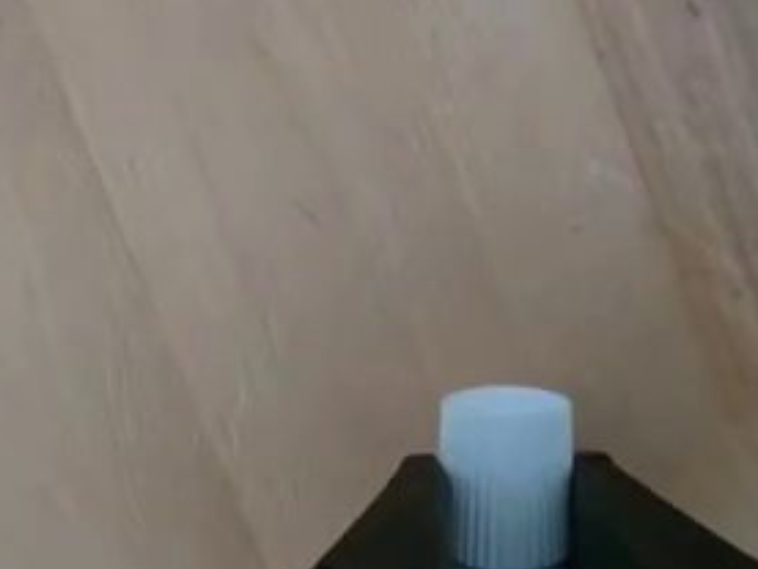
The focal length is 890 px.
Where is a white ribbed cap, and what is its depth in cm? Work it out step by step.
Position in the image: (506, 468)
Edges: (451, 479), (569, 479)
Span in the image = 569 − 451 = 118 px
True span ≈ 1.3 cm
Distance from the camera = focal length × true span ÷ span in the image = 890 × 1.3 ÷ 118 = 9.8 cm
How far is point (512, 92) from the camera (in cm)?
10.5
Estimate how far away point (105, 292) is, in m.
0.120
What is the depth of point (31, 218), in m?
0.120
